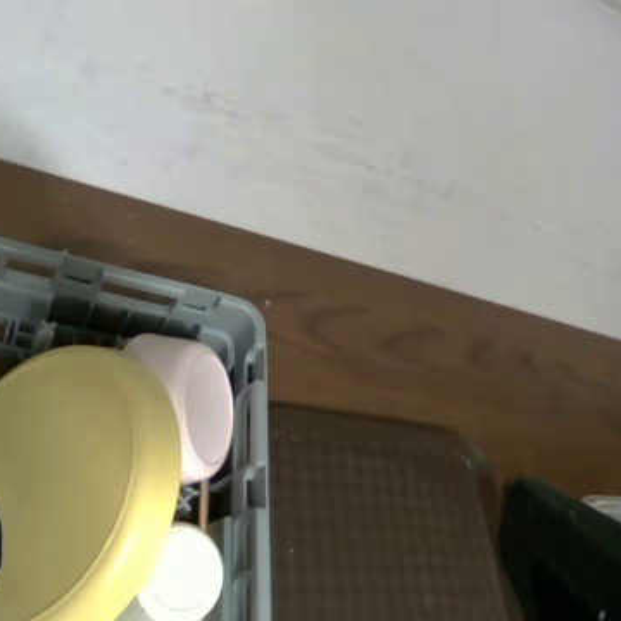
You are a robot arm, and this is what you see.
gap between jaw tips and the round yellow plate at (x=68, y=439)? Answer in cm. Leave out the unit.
24.9
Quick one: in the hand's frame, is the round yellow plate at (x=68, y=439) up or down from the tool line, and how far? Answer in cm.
down: 13.4
